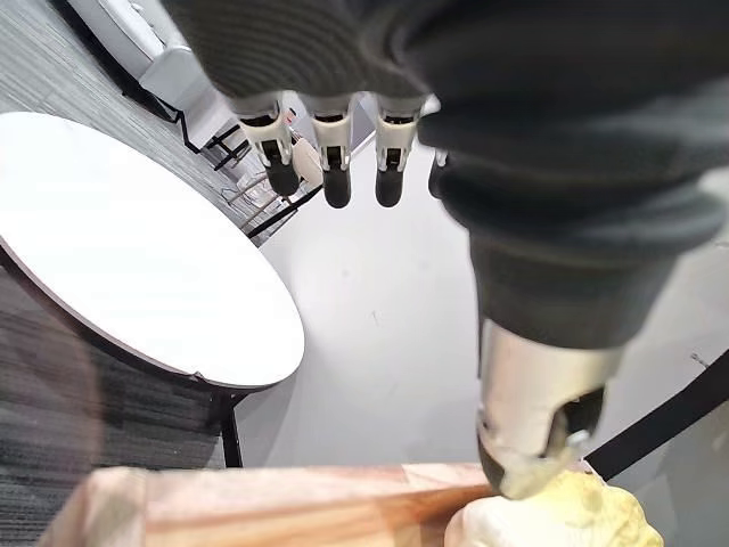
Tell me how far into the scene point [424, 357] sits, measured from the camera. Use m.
0.734 m
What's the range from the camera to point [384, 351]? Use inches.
31.2 in
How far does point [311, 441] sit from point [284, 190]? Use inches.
29.8 in
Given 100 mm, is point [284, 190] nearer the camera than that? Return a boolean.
false
